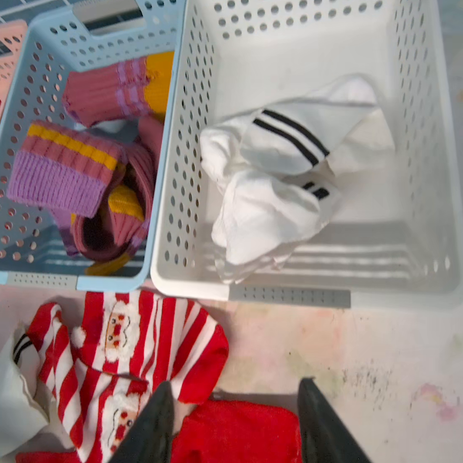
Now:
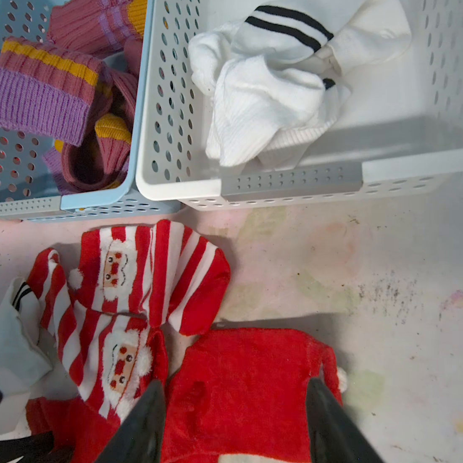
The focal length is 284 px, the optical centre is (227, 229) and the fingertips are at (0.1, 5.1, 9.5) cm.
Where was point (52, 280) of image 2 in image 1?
[55, 337]
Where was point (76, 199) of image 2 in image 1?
[92, 282]
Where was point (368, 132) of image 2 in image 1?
[355, 230]
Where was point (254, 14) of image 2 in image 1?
[261, 116]
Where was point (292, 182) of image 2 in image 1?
[292, 299]
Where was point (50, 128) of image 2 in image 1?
[68, 204]
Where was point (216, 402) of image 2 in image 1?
out of view
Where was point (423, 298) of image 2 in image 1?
[397, 388]
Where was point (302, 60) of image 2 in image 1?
[302, 173]
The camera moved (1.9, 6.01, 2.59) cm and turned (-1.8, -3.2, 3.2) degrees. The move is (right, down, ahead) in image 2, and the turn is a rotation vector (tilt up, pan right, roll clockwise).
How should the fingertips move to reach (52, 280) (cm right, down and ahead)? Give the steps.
Match in image 1: (55, 337)
Lens distortion: small
With the camera's turn undone = (55, 337) rotated by (1.8, 3.2, -3.2) degrees = (84, 332)
Parallax in y = 332 − 280 = 52 px
Pixels from centre = 332 − 229 = 103 px
Depth = (focal length × move down − pixels from centre × move ahead) ÷ parallax = (284 × 6.01 − 103 × 2.59) ÷ 52 = (1706.84 − 266.77) ÷ 52 = 1440.07 ÷ 52 = 27.7 cm
Right of the camera ≈ -17.1 cm
Down from the camera ≈ 4.7 cm
From the fingertips = (right, down, depth) − fingertips = (-17.1, 4.7, 27.7) − (0.1, 5.1, 9.5) = (-17.2, -0.4, 18.2) cm
Between the fingers? no
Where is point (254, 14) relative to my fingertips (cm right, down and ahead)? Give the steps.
Match in image 1: (261, 116)
Lens distortion: small
With the camera's turn undone = (261, 116) rotated by (1.8, 3.2, -3.2) degrees = (271, 102)
Parallax in y = 102 − 14 = 88 px
Pixels from centre = 102 − 229 = -127 px
Depth = (focal length × move down − pixels from centre × move ahead) ÷ parallax = (284 × 6.01 − (-127) × 2.59) ÷ 88 = (1706.84 − (-328.93)) ÷ 88 = 2035.77 ÷ 88 = 23.1 cm
Right of the camera ≈ 2.2 cm
Down from the camera ≈ -16.3 cm
From the fingertips = (right, down, depth) − fingertips = (2.2, -16.3, 23.1) − (0.1, 5.1, 9.5) = (2.1, -21.4, 13.6) cm
Between the fingers? no
